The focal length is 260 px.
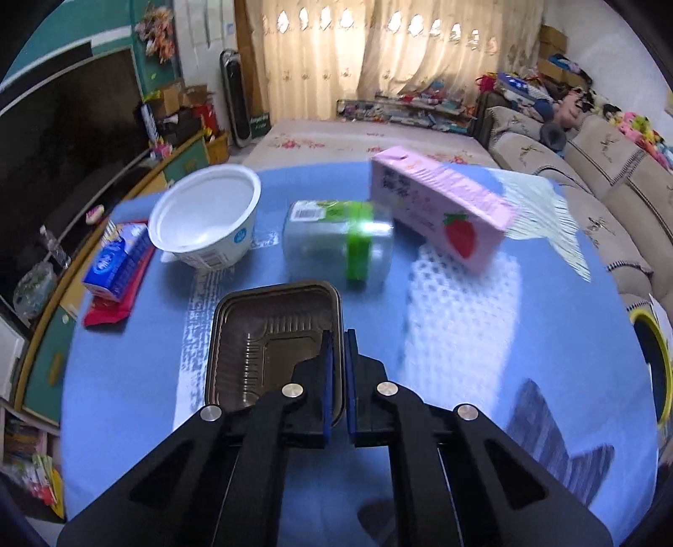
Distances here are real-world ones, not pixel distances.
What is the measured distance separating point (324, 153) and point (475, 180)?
145.7 cm

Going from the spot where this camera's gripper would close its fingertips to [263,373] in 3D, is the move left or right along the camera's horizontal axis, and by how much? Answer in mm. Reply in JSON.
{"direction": "left", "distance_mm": 37}

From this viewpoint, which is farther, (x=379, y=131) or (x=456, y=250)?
(x=379, y=131)

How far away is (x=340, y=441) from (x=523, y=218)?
0.912ft

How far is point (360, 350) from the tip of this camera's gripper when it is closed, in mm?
28

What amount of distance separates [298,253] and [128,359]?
152 millimetres

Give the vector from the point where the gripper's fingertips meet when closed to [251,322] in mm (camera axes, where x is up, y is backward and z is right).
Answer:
(9, -12, -48)

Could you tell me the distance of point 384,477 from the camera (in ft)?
0.339

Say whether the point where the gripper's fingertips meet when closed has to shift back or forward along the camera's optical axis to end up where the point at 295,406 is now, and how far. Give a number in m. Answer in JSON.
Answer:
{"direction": "back", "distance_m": 0.060}

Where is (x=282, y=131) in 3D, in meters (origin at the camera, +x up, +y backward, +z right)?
(1.233, -1.899, -0.439)

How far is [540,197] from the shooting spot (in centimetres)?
24.3

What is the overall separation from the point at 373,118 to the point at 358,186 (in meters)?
2.206

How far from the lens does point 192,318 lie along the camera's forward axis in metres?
0.164

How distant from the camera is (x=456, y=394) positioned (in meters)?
0.129

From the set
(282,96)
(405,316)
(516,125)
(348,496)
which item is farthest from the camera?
(282,96)

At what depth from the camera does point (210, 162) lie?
1.742 m

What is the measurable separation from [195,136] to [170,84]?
0.525 metres

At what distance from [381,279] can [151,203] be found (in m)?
0.263

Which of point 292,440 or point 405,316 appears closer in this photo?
point 292,440

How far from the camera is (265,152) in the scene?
5.256 ft

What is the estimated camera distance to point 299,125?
1.982 meters

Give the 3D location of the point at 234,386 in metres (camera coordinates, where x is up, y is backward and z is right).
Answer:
(-0.058, -0.122, -0.053)

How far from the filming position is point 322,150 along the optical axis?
1.556 meters

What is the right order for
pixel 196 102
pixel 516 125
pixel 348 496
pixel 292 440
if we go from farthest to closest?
pixel 196 102 → pixel 516 125 → pixel 348 496 → pixel 292 440

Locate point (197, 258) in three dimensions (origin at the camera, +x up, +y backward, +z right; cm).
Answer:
(1.2, -14.8, -8.7)

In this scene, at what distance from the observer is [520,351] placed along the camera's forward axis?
0.471 feet
